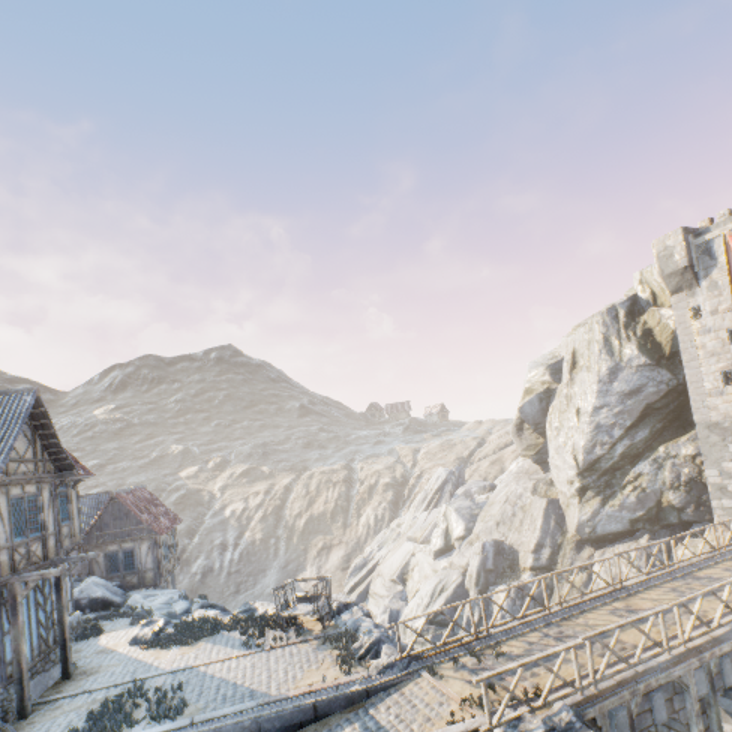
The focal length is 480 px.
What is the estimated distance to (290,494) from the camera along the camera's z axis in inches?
2753

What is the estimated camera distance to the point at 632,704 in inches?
415

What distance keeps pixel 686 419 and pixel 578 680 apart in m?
20.5

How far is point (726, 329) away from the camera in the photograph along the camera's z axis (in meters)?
22.0

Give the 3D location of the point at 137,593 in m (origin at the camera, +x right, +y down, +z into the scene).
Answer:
(-12.96, 13.03, 26.41)

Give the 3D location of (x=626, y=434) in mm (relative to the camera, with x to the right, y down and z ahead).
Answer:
(15123, 4106, 27183)

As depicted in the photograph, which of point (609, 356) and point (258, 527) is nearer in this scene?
point (609, 356)

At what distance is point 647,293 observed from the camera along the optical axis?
29.8 meters

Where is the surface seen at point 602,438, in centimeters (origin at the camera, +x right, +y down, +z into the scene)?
(1408, 448, 2788)

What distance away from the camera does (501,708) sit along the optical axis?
9.34m

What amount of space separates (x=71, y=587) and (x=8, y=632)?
7518mm

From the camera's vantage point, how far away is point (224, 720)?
11548 millimetres

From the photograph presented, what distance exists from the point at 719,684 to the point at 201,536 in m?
57.0

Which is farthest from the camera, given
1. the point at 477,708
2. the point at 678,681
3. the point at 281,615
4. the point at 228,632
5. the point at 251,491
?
the point at 251,491

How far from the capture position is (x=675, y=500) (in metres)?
25.1

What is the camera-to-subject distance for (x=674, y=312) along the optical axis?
24.2 m

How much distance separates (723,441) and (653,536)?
7346mm

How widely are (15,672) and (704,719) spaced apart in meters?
19.2

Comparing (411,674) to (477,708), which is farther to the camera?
(411,674)

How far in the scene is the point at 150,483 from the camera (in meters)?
74.3

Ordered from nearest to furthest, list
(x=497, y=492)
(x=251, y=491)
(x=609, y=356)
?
(x=609, y=356), (x=497, y=492), (x=251, y=491)

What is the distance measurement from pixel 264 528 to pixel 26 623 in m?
46.3

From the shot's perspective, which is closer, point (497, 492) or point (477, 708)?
point (477, 708)
